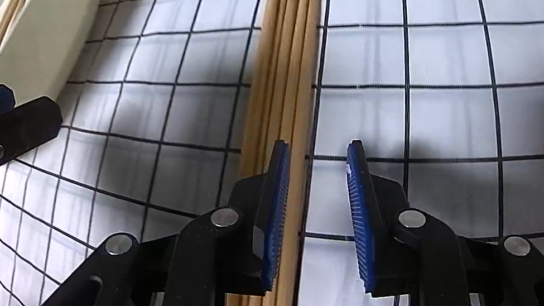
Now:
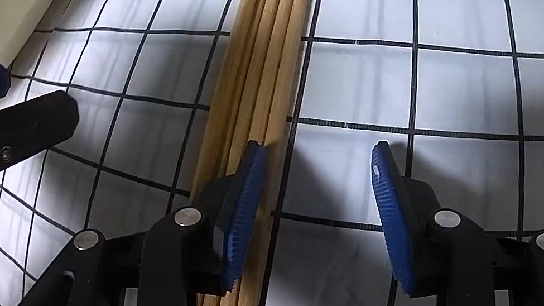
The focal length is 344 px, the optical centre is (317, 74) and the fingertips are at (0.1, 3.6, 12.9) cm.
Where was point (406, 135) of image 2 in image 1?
[402, 164]
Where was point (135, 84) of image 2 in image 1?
[171, 132]
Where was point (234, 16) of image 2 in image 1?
[252, 68]
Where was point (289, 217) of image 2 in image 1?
[313, 236]
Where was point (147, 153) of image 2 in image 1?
[189, 192]
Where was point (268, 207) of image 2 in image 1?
[294, 227]
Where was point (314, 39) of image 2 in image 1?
[322, 86]
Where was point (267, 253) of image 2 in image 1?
[296, 264]
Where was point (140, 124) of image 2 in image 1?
[180, 167]
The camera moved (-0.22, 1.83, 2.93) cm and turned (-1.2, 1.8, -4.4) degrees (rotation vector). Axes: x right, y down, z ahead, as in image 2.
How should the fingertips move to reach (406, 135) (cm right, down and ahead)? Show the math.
In image 1: (402, 164)
Lens distortion: too large to triangulate
Depth by eye ≈ 12.9 cm
Right of the camera ≈ 3.5 cm
Down from the camera ≈ 2.4 cm
From the fingertips = (right, down, depth) - fingertips = (3.5, 2.4, 12.9) - (0.1, 3.6, 12.9) = (3.4, -1.2, 0.0) cm
Between the fingers? maybe
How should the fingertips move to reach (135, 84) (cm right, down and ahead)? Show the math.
In image 1: (171, 132)
Lens distortion: too large to triangulate
Depth by eye ≈ 15.8 cm
Right of the camera ≈ -9.3 cm
Down from the camera ≈ 0.5 cm
From the fingertips = (right, down, depth) - fingertips = (-9.3, 0.5, 15.8) - (0.1, 3.6, 12.9) = (-9.4, -3.1, 2.9) cm
Between the fingers? no
